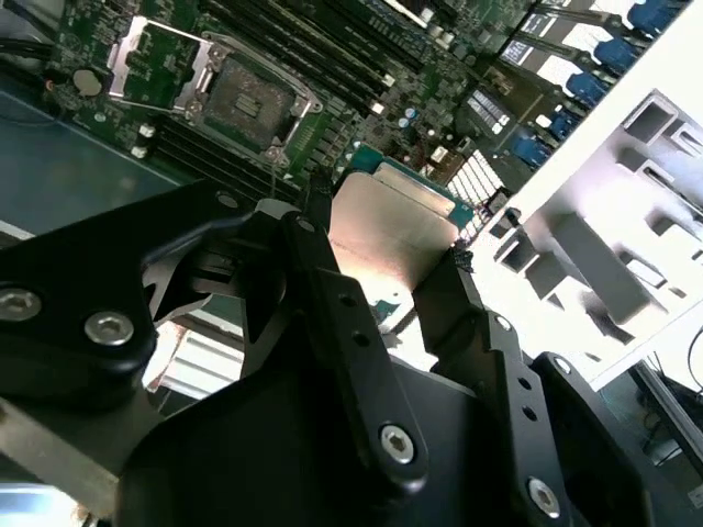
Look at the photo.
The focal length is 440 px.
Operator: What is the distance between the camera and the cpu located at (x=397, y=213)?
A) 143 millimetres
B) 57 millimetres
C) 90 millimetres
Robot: A
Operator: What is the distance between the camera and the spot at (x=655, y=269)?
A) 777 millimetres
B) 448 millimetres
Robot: B
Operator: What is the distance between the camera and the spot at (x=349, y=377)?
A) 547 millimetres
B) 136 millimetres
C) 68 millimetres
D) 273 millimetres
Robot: C
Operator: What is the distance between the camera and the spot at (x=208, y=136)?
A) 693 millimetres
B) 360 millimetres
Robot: B
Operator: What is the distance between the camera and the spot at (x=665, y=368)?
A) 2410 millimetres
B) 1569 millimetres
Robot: B
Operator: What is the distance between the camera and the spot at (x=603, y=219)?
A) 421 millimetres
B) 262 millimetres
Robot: A
